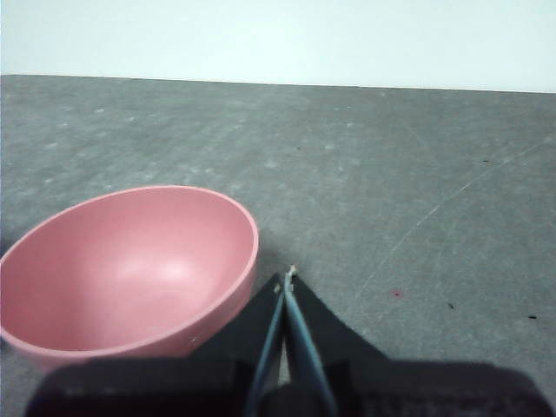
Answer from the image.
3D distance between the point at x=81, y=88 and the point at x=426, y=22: 66.3 cm
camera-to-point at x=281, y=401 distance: 6.7 cm
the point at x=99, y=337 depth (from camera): 25.0 cm
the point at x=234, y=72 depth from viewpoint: 78.7 cm
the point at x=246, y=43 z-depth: 75.3 cm
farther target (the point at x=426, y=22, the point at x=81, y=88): the point at x=81, y=88
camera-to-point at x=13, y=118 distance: 64.6 cm
